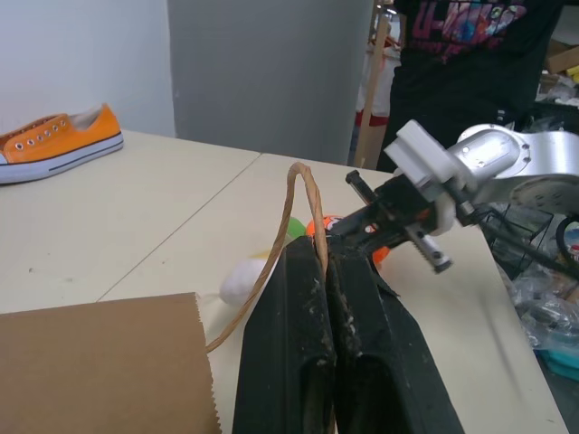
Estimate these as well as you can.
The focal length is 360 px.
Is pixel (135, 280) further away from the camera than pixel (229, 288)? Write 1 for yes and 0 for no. 1
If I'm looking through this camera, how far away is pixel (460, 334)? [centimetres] 31.3 centimeters
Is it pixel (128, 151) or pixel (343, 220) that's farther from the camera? Pixel (128, 151)
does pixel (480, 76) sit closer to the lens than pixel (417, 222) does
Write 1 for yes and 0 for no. 0
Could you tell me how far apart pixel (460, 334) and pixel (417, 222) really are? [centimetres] 12.5 centimeters
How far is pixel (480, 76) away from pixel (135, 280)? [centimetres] 89.8 centimeters
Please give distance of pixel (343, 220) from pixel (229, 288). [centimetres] 10.9 centimeters
